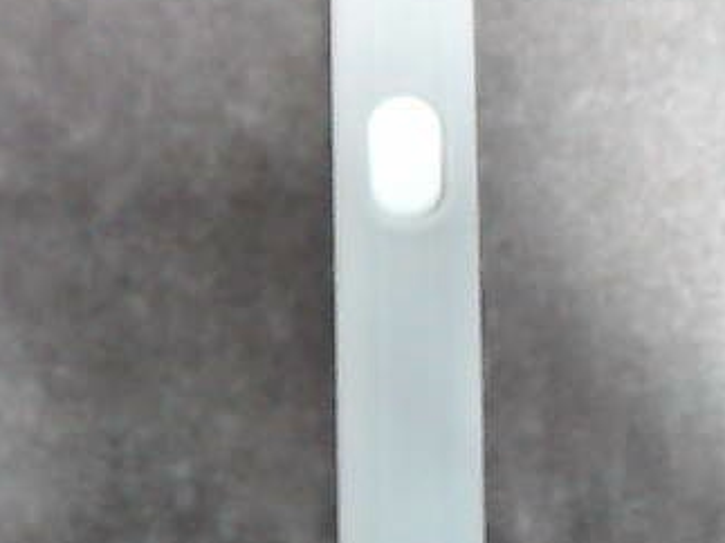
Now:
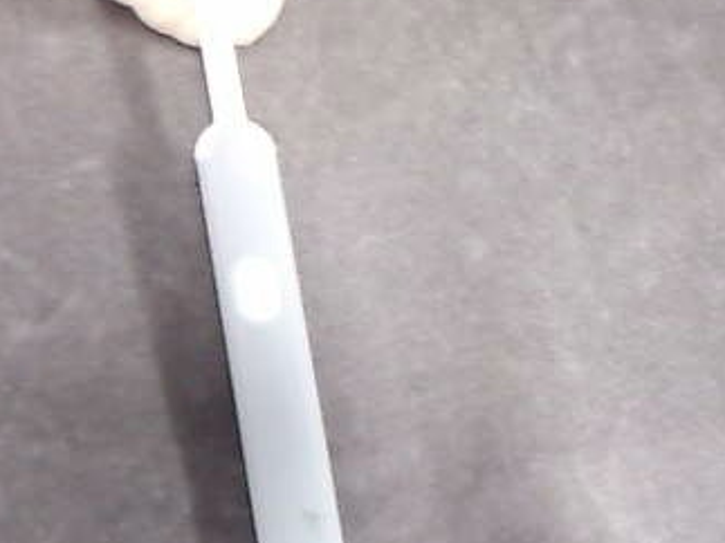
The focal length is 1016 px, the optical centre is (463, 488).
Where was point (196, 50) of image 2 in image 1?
out of view
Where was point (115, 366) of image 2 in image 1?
[141, 259]
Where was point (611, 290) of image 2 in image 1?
out of view
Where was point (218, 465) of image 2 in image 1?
[291, 457]
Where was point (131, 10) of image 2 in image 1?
out of view
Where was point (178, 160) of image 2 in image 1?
out of view
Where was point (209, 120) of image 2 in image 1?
out of view
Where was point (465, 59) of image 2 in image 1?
out of view
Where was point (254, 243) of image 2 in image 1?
[412, 74]
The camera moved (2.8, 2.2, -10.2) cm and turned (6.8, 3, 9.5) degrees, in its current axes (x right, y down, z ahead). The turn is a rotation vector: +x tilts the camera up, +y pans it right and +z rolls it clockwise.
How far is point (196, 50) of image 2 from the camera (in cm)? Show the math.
Same point in image 1: out of view, so can't triangulate
Depth ~ 27.4 cm
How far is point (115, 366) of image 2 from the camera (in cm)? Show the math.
Same point in image 1: (141, 259)
Lens distortion: small
With the camera's turn undone = (141, 259) rotated by (-6.8, -3, -9.5) degrees = (64, 440)
Parallax in y = 440 - 366 = 74 px
Pixels from centre = 440 - 488 = -48 px
Depth = (focal length * move down - pixels from centre * move ahead) / parallax = (1016 * 2.2 - (-48) * (-10.2)) / 74 = (2235.2 - 489.6) / 74 = 1745.6 / 74 = 23.6 cm
